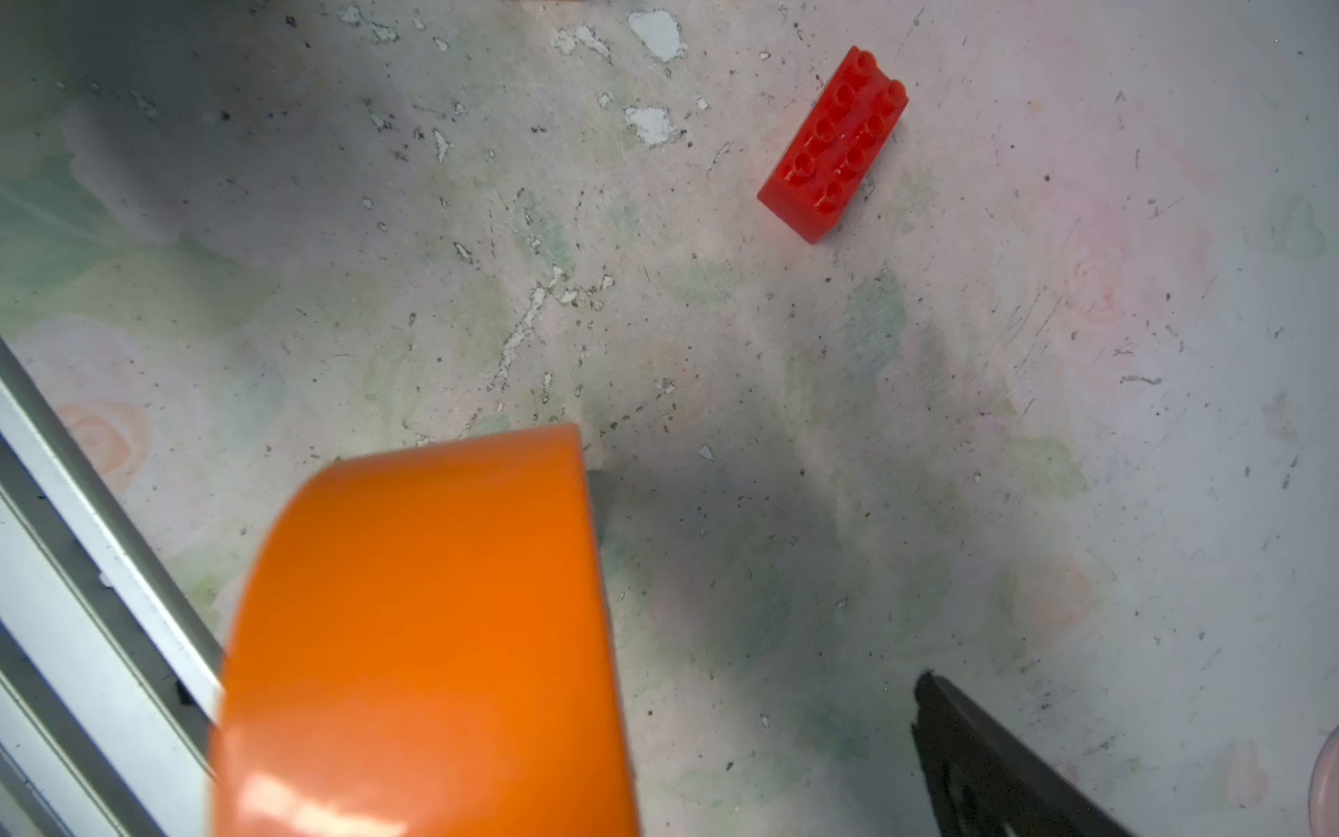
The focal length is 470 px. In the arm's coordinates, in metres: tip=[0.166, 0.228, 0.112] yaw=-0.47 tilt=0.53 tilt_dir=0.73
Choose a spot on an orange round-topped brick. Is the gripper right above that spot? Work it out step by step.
Orange round-topped brick: pixel (420, 699)
Spot straight below the gripper: (626, 570)
Offset right in the image ≈ -0.041 m
Offset up in the image ≈ 0.015 m, ignoring height (the point only appears below the landing spot because of the viewpoint)
Image right, in the arm's axes = (cos(yaw), sin(yaw)) = (cos(-0.47), sin(-0.47)) = (0.892, -0.453)
Image up, in the arm's axes = (-sin(yaw), cos(yaw)) = (0.453, 0.892)
Move = offset right × image right + offset up × image up = -0.041 × (0.892, -0.453) + 0.015 × (0.453, 0.892) = (-0.030, 0.032) m
Target = tip + move = (0.166, 0.228) + (-0.030, 0.032) = (0.136, 0.260) m
Length of the move = √((-0.030)² + 0.032²) = 0.044 m
Lined up (within 0.02 m)? 0.044 ≥ 0.02, so no
